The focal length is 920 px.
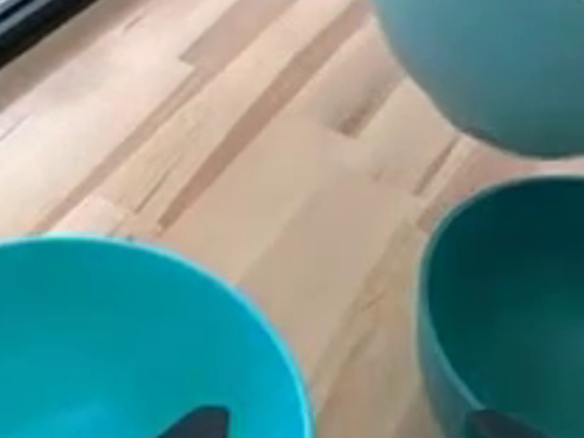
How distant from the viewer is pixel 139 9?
0.554 meters

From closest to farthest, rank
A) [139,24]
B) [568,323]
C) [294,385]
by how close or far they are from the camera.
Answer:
1. [294,385]
2. [568,323]
3. [139,24]

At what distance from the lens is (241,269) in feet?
1.349

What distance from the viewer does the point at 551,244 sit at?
37.3cm

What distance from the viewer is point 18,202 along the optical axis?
42.4cm

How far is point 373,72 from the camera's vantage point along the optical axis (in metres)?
0.537

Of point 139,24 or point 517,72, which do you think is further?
point 139,24

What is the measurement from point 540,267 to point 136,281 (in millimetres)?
168

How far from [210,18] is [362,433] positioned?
0.971ft

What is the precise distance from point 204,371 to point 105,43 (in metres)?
0.272

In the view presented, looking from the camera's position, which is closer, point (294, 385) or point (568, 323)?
point (294, 385)

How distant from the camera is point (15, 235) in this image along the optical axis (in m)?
0.409

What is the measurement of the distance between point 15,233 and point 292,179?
0.447 feet

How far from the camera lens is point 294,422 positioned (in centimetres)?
26.9

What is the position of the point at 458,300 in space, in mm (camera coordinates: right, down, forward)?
(63, 31, 345)

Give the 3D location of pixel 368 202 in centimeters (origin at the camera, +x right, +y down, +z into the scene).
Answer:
(3.7, -0.8, 45.4)

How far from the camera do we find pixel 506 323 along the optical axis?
0.367 m

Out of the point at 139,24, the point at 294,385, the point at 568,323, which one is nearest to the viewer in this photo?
the point at 294,385

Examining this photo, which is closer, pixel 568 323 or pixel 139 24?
pixel 568 323

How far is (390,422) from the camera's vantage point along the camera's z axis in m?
0.360

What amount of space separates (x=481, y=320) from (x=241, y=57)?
0.240 m

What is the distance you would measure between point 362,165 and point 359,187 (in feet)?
0.059

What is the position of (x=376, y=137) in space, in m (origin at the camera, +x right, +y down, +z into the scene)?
(0.045, -0.043, 0.493)
